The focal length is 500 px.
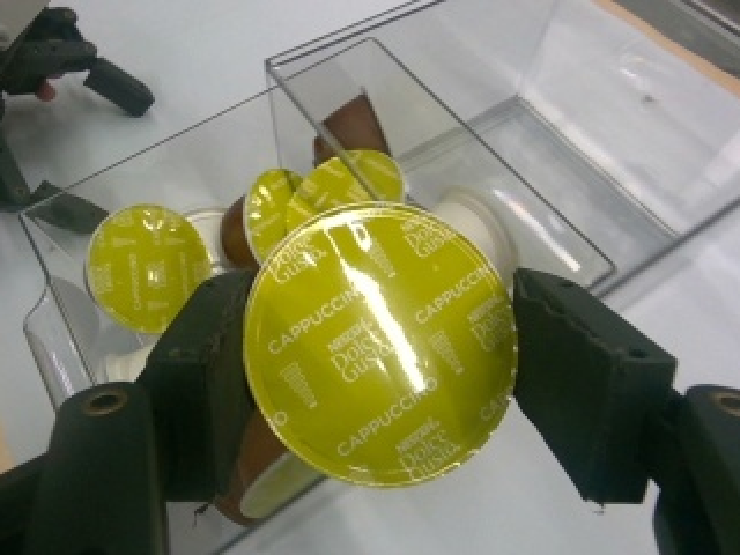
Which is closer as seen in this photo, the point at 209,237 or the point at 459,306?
the point at 459,306

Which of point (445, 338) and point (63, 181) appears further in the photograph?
point (63, 181)

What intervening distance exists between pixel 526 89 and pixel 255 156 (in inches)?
8.81

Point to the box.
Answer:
(452, 128)

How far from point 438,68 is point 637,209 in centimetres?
15.2

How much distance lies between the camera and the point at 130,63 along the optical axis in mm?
361

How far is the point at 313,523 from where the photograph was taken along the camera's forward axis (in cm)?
22.5

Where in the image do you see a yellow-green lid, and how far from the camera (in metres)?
[380,343], 0.089 metres

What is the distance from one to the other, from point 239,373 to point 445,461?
3.9 centimetres

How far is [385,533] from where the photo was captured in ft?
0.740

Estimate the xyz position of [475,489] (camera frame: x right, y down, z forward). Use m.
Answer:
(0.049, 0.099, 0.237)

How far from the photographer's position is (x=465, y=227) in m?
0.209

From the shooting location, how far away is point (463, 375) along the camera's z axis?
9.1 centimetres

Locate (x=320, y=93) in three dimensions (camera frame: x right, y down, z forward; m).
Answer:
(-0.022, -0.081, 0.222)

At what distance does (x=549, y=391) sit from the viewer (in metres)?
0.086

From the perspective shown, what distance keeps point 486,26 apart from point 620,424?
254 mm

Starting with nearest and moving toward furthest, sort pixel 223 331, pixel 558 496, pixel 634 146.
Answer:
pixel 223 331
pixel 558 496
pixel 634 146

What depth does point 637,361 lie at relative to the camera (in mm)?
70

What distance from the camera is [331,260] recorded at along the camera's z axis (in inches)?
3.54
